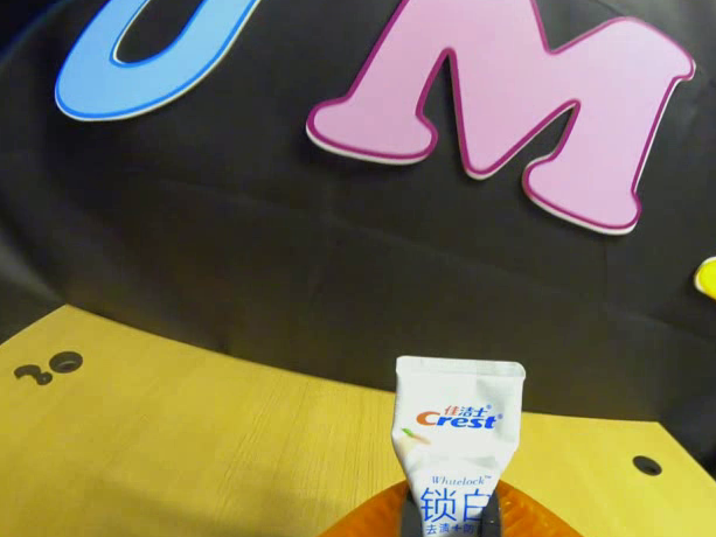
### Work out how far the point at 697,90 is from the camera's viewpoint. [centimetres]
Approx. 24.9 cm

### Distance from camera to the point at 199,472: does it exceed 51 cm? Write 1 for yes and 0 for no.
0

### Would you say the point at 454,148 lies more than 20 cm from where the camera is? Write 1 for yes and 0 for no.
1

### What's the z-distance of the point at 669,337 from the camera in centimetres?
Approx. 38.4 cm

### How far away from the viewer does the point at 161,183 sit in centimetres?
Approx. 37.8 cm

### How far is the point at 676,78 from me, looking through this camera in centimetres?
Approx. 25.3 cm

